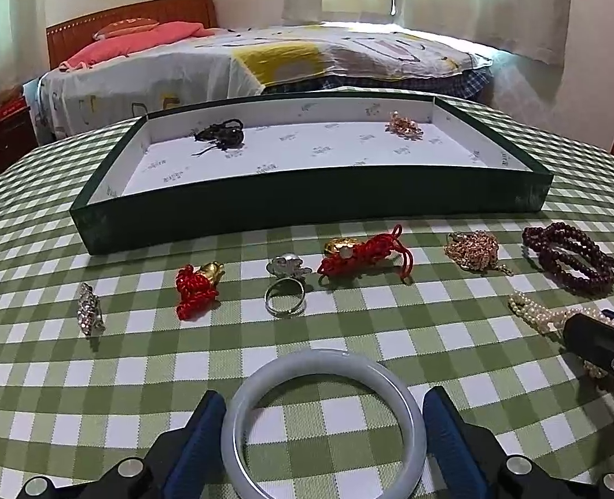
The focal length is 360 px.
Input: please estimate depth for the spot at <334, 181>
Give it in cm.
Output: approximately 20 cm
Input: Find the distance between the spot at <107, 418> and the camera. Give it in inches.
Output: approximately 4 in
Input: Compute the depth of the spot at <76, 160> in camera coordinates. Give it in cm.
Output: approximately 36 cm
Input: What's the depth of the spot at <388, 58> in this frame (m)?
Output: approximately 0.90 m
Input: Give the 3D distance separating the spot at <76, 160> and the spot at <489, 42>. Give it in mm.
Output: approximately 1727 mm
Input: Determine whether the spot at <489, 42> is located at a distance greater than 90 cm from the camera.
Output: yep
